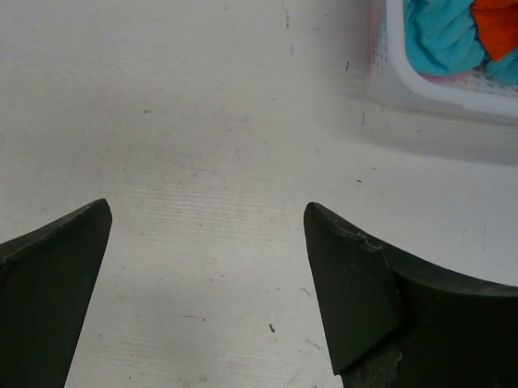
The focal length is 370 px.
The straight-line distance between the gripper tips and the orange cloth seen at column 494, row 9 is 14 inches.
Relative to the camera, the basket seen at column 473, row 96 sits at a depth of 11 inches.
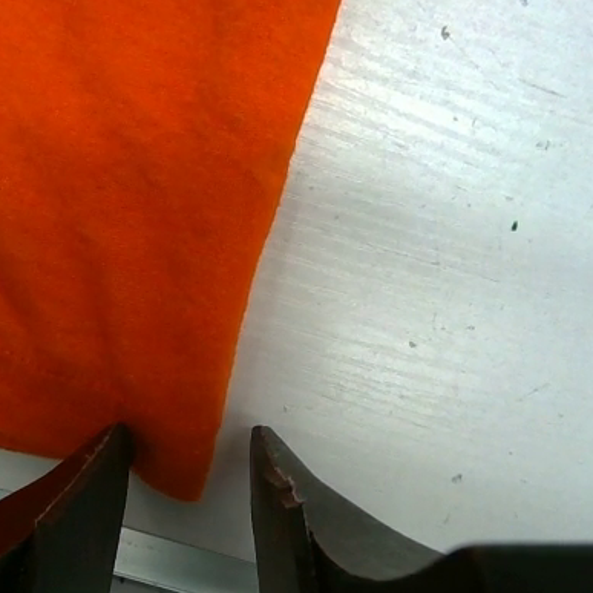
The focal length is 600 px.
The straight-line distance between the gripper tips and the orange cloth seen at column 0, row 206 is 3 inches.
